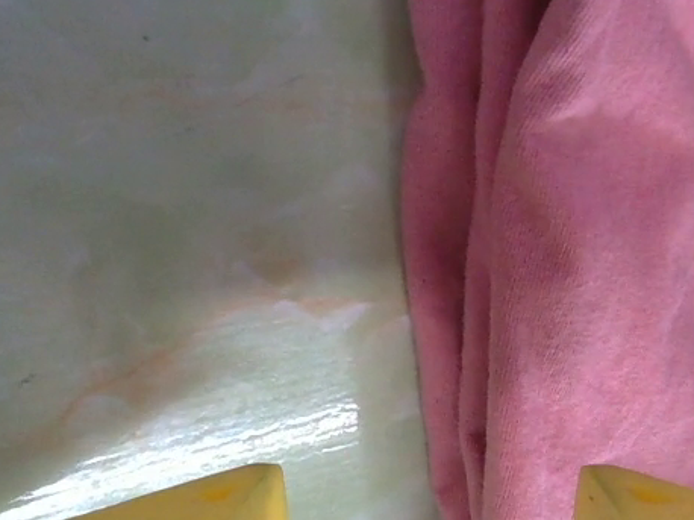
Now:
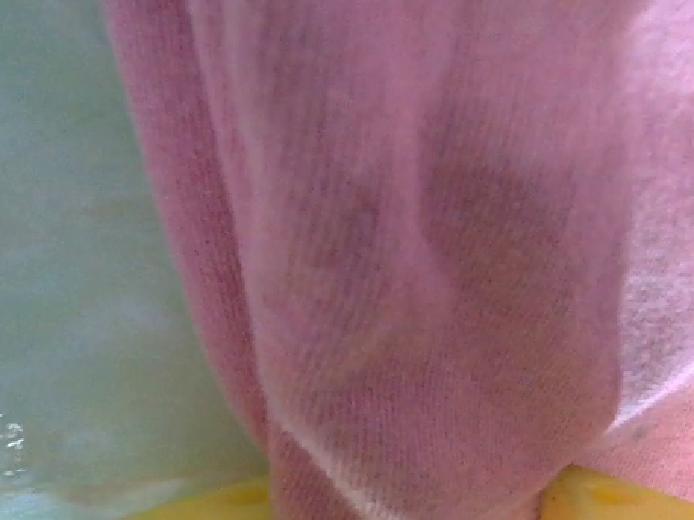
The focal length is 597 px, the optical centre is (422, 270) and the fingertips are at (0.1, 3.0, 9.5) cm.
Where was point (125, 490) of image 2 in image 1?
[337, 307]
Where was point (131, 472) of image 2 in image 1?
[343, 293]
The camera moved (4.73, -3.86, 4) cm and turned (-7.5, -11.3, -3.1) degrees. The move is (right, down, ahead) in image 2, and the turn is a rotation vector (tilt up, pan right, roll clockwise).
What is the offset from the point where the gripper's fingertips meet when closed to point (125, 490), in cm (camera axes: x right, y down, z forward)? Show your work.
In image 1: (337, 307)
Lens distortion: small
With the camera's turn undone = (337, 307) rotated by (7.5, 11.3, 3.1) degrees = (456, 227)
Parallax in x = 456 - 125 = 331 px
Pixels from centre = 456 - 422 = 34 px
Depth = (focal length · move right - pixels from centre · move ahead) / parallax = (597 · 4.73 - 34 · 4) / 331 = (2823.81 - 136) / 331 = 2687.81 / 331 = 8.1 cm
Right of the camera = (x - centre x) · depth / focal length = (125 - 422) · 8.1 / 597 = -4.0 cm
Down from the camera = (y - centre y) · depth / focal length = (490 - 270) · 8.1 / 597 = 3.0 cm
Offset = (right, down, depth) - fingertips = (-4.0, 3.0, 8.1) - (0.1, 3.0, 9.5) = (-4.1, 0.0, -1.4) cm
Would the fingertips close on that exact spot? maybe
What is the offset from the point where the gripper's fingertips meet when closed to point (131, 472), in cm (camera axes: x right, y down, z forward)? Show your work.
In image 1: (343, 293)
Lens distortion: small
With the camera's turn undone = (343, 293) rotated by (7.5, 11.3, 3.1) degrees = (462, 213)
Parallax in x = 462 - 131 = 331 px
Pixels from centre = 462 - 422 = 40 px
Depth = (focal length · move right - pixels from centre · move ahead) / parallax = (597 · 4.73 - 40 · 4) / 331 = (2823.81 - 160) / 331 = 2663.81 / 331 = 8.0 cm
Right of the camera = (x - centre x) · depth / focal length = (131 - 422) · 8.0 / 597 = -3.9 cm
Down from the camera = (y - centre y) · depth / focal length = (472 - 270) · 8.0 / 597 = 2.7 cm
Offset = (right, down, depth) - fingertips = (-3.9, 2.7, 8.0) - (0.1, 3.0, 9.5) = (-4.0, -0.3, -1.5) cm
Would the fingertips close on that exact spot? maybe
